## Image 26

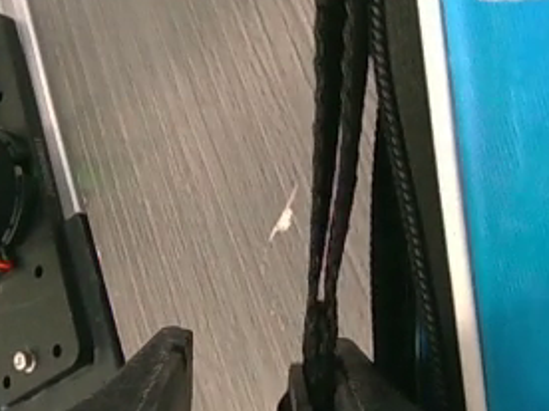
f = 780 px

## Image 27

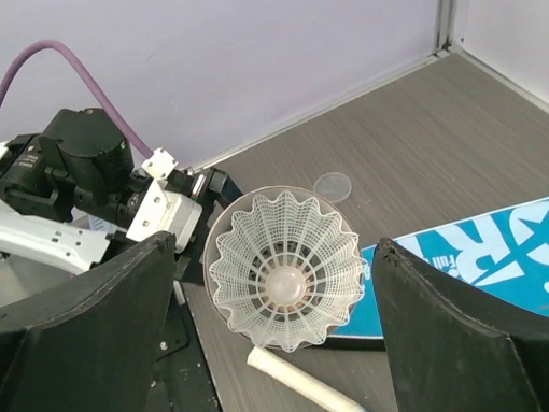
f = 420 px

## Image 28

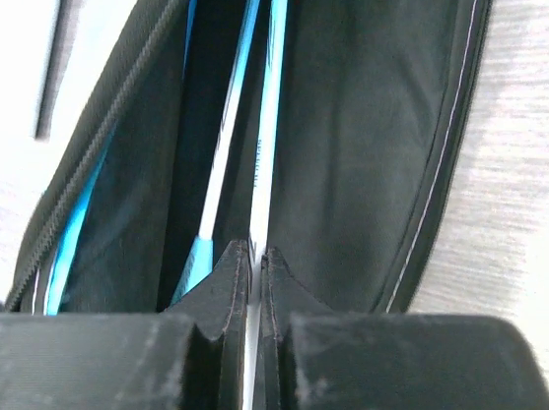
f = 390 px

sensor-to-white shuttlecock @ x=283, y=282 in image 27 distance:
185 mm
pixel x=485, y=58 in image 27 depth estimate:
854 mm
